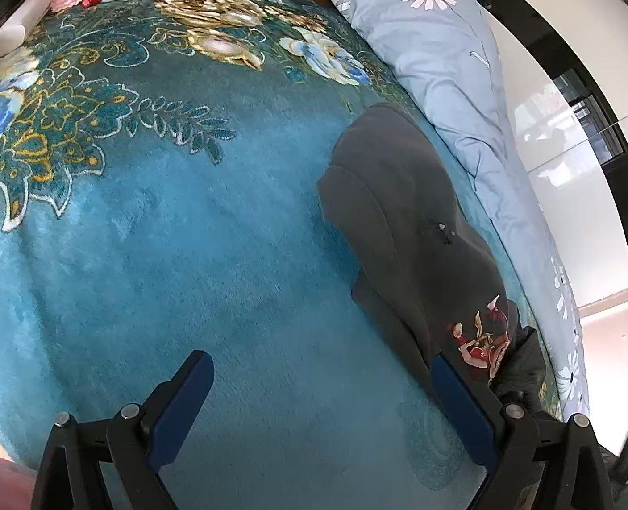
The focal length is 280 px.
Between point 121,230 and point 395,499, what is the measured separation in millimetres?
279

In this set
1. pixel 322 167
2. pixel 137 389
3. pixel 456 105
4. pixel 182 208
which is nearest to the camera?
pixel 137 389

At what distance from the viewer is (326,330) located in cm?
18.4

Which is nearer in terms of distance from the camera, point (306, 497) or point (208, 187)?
point (306, 497)

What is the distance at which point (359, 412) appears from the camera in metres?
0.170

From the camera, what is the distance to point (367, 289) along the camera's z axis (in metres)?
0.212

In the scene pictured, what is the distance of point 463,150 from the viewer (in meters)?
0.490

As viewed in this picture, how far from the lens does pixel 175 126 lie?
0.180 meters

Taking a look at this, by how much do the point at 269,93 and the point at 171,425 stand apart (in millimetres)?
296

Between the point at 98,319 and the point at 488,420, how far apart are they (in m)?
0.173

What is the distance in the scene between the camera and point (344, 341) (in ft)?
0.618

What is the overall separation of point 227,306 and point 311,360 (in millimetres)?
64

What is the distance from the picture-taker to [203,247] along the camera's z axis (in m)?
0.159

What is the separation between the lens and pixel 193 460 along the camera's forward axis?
10.4 centimetres

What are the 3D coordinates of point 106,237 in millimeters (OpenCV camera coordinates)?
(-120, -13, 126)

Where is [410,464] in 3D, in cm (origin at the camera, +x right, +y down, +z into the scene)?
(8.2, 17.6, 17.1)

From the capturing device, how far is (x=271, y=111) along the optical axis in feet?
0.807

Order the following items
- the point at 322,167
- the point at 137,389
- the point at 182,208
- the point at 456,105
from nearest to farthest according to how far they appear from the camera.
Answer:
1. the point at 137,389
2. the point at 182,208
3. the point at 322,167
4. the point at 456,105

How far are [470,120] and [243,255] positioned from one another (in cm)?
57.5

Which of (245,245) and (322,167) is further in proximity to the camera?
(322,167)

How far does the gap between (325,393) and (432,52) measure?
2.259 ft

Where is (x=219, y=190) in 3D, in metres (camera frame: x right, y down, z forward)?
(-0.066, -0.046, 0.181)
